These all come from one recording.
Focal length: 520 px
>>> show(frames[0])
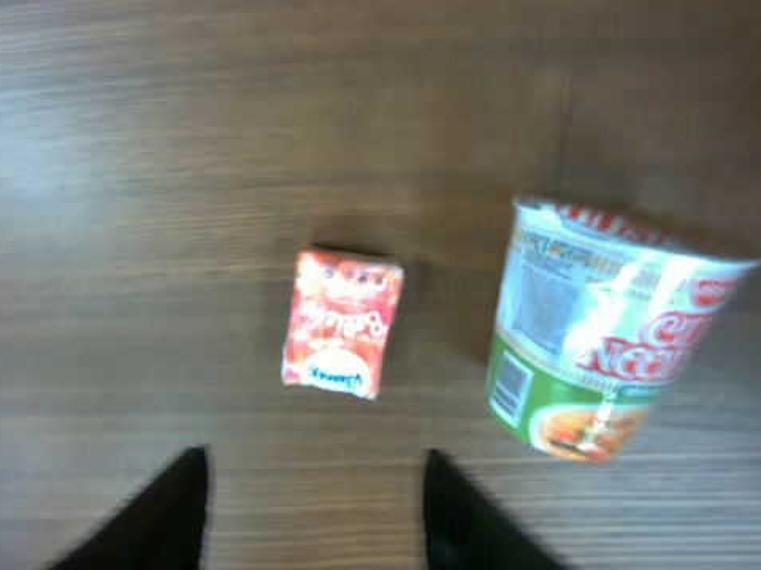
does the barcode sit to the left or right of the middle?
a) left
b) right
b
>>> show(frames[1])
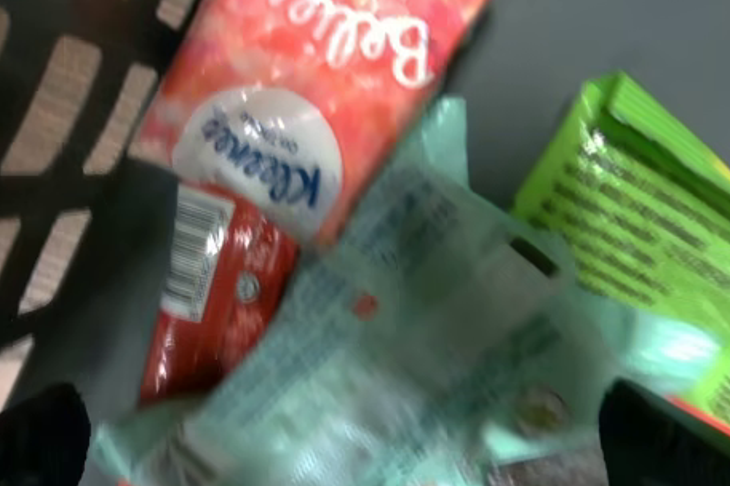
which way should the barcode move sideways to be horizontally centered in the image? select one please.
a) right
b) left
a
